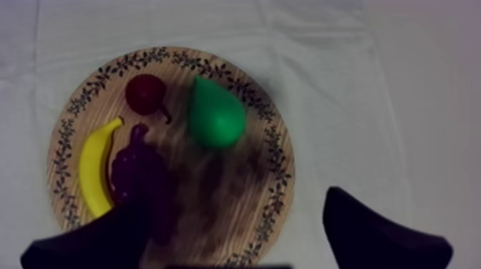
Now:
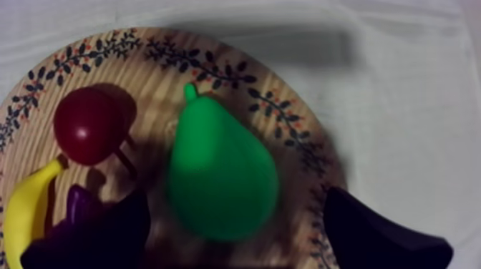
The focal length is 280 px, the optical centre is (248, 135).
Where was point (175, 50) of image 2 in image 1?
[188, 58]
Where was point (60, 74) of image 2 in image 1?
[121, 70]
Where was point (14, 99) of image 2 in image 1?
[88, 83]
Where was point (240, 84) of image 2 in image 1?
[223, 75]
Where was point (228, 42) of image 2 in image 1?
[215, 54]
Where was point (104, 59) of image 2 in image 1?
[148, 62]
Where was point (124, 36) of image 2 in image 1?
[159, 50]
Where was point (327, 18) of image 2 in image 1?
[268, 40]
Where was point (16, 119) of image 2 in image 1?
[88, 95]
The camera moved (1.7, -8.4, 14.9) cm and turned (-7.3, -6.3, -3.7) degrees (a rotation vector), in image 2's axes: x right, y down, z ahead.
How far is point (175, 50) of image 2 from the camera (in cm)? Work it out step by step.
Same point in image 1: (188, 58)
Lens distortion: too large to triangulate
Estimated depth ≈ 16.9 cm
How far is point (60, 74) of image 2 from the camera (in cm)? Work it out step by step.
Same point in image 1: (121, 70)
Lens distortion: too large to triangulate
Estimated depth ≈ 15.8 cm
